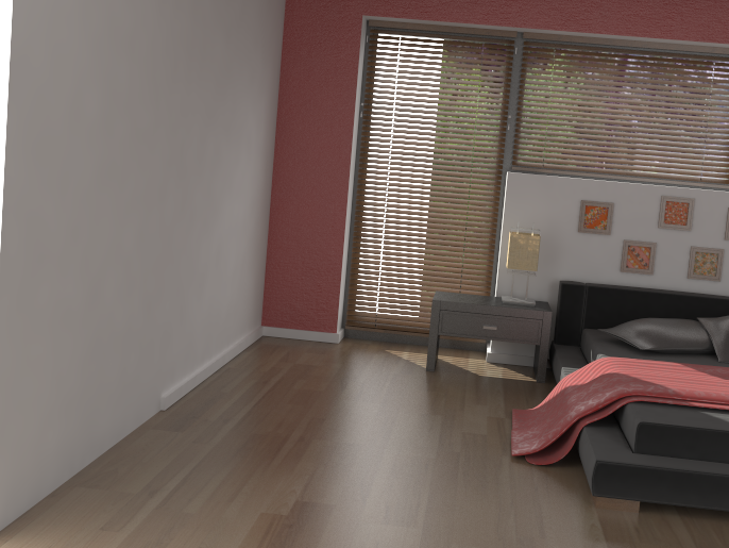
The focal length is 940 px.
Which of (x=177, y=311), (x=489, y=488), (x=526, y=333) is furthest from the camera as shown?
(x=526, y=333)

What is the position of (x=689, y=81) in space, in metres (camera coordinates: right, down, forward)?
(2.09, -1.24, 5.92)

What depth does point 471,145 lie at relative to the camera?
614cm

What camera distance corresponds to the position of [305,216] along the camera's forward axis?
6098 mm

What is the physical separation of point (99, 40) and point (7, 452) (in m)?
1.39

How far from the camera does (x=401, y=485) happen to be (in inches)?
142

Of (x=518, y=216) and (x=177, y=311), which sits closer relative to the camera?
(x=177, y=311)

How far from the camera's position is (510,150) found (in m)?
6.08

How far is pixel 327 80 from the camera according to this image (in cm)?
598

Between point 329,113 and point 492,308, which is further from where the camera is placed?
point 329,113

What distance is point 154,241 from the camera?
4042 mm

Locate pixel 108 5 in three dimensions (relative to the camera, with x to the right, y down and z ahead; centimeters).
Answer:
(-89, -94, 332)

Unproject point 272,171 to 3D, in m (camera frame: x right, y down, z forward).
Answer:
(-0.59, -0.66, 6.09)

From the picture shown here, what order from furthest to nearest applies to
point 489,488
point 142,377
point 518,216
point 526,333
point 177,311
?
point 518,216, point 526,333, point 177,311, point 142,377, point 489,488

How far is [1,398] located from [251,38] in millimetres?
2928

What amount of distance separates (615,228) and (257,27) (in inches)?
97.2

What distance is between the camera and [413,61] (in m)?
6.07

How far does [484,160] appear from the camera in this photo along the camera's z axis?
6.09 m

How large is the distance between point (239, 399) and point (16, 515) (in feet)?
5.44

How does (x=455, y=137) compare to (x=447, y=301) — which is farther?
(x=455, y=137)

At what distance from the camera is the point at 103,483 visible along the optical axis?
11.2 ft

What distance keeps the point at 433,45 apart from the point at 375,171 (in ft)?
2.96

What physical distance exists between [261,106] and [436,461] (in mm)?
2629
